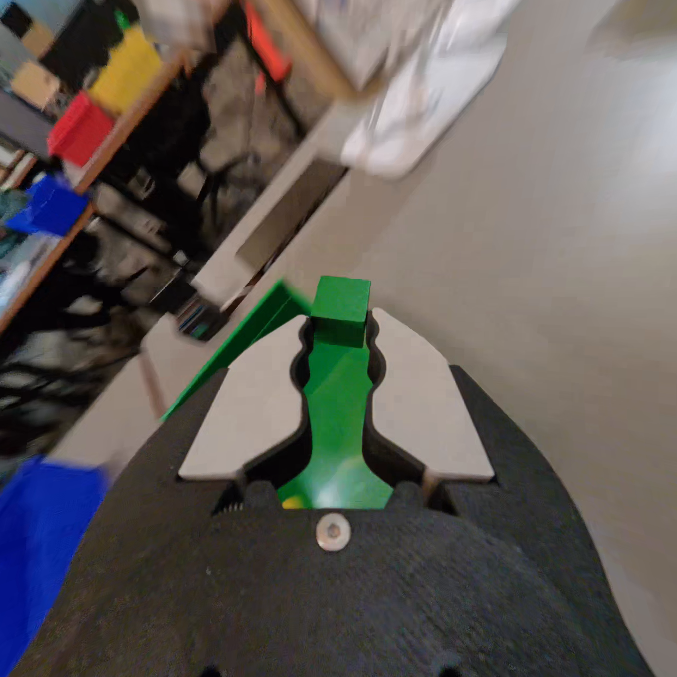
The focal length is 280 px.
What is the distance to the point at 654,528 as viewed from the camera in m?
0.20

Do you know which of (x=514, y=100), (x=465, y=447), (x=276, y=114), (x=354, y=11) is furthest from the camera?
(x=276, y=114)

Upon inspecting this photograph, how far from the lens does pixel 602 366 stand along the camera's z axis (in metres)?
0.24

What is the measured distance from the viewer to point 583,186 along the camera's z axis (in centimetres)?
29.8

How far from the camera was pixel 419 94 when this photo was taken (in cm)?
45.1

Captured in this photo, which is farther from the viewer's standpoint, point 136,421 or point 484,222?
point 136,421

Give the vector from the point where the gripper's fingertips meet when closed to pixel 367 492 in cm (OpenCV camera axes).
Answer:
(3.0, 16.7, 14.5)

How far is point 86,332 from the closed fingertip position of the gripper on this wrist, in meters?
3.11

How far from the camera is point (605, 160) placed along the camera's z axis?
29.6 centimetres

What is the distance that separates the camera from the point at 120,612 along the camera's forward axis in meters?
0.04

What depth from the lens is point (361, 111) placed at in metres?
0.53

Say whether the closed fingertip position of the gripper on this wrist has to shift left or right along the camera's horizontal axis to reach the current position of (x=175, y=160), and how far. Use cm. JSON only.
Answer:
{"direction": "left", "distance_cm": 97.1}

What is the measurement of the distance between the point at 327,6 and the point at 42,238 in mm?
1812

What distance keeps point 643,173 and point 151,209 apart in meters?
2.04

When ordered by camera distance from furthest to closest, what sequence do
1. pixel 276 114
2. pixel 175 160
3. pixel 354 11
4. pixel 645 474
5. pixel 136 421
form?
1. pixel 276 114
2. pixel 175 160
3. pixel 136 421
4. pixel 354 11
5. pixel 645 474

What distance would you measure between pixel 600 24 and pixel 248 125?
109.85 inches

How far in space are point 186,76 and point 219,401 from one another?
75.02 inches

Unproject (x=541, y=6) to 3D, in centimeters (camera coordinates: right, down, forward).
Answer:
(29.1, -47.7, 40.8)

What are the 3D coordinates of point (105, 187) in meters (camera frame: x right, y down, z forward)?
(-3.182, -2.064, 3.880)

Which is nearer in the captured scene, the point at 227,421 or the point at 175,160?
the point at 227,421

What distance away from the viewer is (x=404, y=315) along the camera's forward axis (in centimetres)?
34.5

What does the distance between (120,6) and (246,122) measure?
1070 millimetres

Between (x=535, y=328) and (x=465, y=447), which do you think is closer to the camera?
(x=465, y=447)

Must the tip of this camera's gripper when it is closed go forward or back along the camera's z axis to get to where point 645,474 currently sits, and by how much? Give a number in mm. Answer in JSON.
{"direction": "forward", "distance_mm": 64}

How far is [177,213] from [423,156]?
2.11 meters

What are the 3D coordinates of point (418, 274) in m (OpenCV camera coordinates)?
(0.100, -0.081, 0.356)

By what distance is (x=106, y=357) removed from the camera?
212.2 cm
